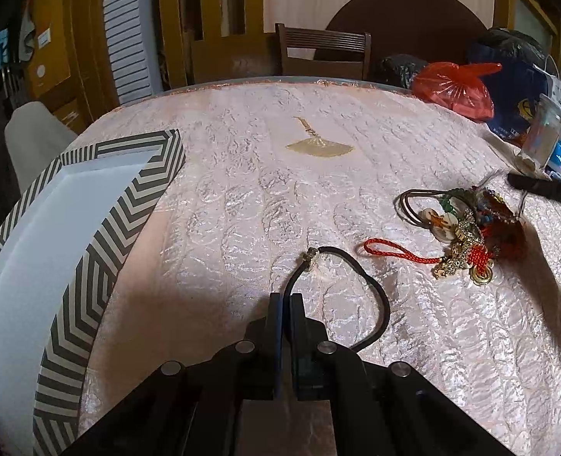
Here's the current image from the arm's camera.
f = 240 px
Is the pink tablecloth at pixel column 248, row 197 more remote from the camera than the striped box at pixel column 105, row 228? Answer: yep
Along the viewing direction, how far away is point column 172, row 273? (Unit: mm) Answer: The depth is 138 mm.
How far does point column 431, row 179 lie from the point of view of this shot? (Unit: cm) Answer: It's about 21.4 cm away.
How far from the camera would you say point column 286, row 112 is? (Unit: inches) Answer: Depth: 12.6 in.
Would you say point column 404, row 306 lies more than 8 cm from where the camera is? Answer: yep
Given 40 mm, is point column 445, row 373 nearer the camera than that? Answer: nope
